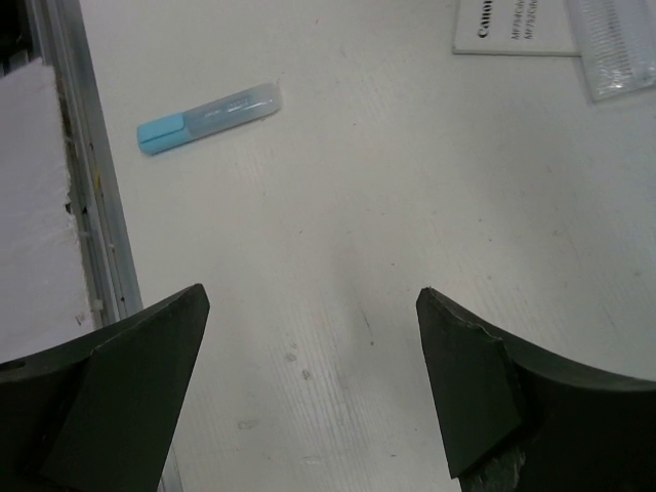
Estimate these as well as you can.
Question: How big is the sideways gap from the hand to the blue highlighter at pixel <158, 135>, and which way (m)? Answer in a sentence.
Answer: Seen from the wrist camera, the blue highlighter at pixel <158, 135> is offset from the fingertips by 0.127m left.

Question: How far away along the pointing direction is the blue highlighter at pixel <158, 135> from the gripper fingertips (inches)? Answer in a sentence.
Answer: Projected onto the approach axis, the distance from the fingertips to the blue highlighter at pixel <158, 135> comes to 7.2in.

